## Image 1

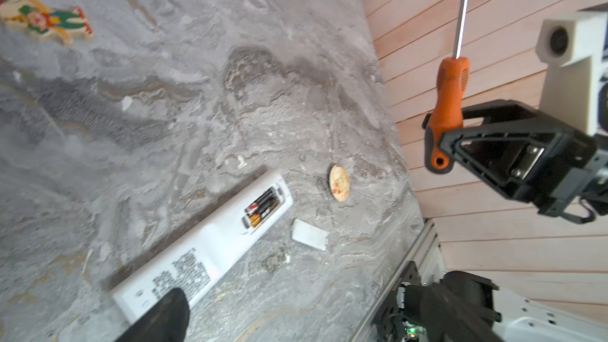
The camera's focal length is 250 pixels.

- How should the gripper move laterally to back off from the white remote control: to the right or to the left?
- Right
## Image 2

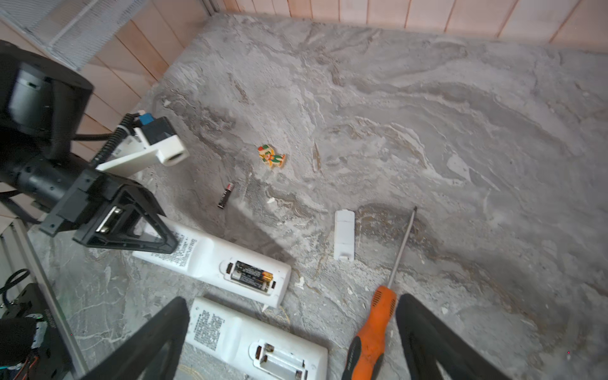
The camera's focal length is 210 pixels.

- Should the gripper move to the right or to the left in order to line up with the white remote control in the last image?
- Left
